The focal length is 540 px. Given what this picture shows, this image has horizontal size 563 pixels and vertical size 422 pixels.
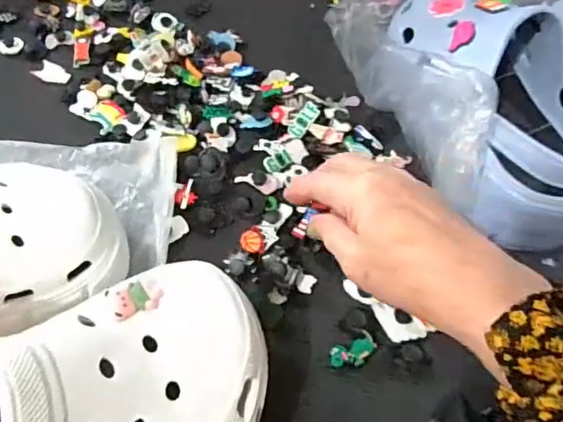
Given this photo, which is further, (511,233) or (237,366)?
(511,233)

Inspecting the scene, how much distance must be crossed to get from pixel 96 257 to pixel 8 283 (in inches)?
1.98

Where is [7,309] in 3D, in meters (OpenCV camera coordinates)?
(-0.158, 0.057, 0.294)

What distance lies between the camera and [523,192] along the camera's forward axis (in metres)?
0.386

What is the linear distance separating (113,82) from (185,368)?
28.7cm

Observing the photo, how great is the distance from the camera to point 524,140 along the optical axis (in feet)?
1.257

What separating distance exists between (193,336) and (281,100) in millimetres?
243

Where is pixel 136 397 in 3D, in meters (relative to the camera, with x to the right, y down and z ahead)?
(-0.068, 0.084, 0.249)

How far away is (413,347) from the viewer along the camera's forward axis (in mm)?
374

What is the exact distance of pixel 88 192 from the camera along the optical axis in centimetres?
31.6

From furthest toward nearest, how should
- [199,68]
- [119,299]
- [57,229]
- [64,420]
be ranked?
[199,68], [57,229], [119,299], [64,420]

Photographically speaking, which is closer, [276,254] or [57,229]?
[57,229]

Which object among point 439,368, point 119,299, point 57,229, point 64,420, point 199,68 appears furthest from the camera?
point 199,68

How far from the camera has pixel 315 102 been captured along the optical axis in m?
0.452

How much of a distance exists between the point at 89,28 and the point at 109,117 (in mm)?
123

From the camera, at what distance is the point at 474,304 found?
278mm

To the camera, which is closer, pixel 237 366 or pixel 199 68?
pixel 237 366

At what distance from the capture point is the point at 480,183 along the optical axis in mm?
387

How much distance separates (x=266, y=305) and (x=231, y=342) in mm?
92

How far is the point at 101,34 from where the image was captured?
0.482 metres

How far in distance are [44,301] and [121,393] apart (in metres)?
0.090

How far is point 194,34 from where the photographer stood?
19.57 inches

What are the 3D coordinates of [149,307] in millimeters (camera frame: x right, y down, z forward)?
(-68, 47, 268)
